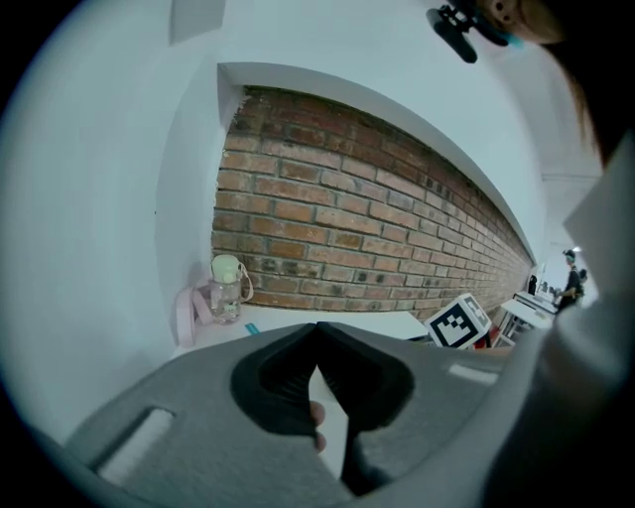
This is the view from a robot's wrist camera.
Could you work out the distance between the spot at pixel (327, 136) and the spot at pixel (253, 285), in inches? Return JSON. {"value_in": 20.5}
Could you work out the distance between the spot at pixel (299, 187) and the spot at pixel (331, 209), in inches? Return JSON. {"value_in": 4.7}
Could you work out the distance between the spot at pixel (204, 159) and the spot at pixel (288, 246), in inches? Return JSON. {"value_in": 13.3}
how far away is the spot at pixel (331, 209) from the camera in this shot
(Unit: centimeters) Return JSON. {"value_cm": 44.8}
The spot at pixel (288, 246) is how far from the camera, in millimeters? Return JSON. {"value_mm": 450}
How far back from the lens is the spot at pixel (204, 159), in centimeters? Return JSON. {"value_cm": 29.4}
